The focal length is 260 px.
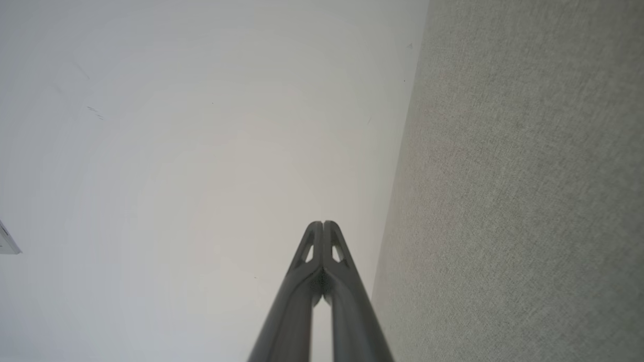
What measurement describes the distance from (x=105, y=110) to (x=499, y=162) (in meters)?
0.714

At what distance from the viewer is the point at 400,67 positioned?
21.20 inches

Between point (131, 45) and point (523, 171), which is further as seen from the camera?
point (131, 45)

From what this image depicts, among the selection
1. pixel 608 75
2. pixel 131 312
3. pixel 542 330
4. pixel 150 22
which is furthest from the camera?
pixel 131 312

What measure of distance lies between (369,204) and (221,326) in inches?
24.96

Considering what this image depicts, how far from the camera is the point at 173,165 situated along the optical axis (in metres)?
0.610

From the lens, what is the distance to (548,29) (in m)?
0.137

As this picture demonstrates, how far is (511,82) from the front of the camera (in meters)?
0.164

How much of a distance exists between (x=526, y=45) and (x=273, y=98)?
478 mm

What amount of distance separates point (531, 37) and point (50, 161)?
887mm

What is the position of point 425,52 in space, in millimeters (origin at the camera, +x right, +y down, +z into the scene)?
(126, -157, 317)

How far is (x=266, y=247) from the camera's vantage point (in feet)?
2.354

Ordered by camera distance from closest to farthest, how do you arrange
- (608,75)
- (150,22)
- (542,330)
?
(608,75), (542,330), (150,22)

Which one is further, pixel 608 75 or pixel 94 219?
pixel 94 219

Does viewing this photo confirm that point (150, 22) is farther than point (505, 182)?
Yes

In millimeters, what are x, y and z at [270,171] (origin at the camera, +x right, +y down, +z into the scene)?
(-125, -24, 630)

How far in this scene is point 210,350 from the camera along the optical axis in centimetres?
88.7

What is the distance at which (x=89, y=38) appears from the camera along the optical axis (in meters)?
0.489

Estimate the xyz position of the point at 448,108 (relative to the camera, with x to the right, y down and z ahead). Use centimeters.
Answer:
(11.8, -6.7, 24.2)

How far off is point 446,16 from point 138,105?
1.959 ft

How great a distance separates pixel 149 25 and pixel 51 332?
94.5 cm

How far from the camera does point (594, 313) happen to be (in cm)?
11.4

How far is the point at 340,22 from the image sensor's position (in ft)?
1.638
